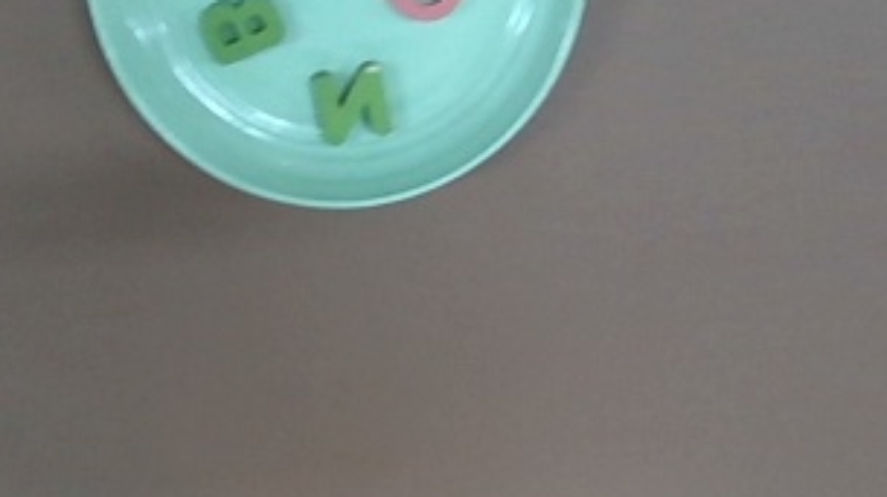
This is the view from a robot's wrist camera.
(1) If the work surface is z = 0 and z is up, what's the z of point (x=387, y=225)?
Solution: 0.0 cm
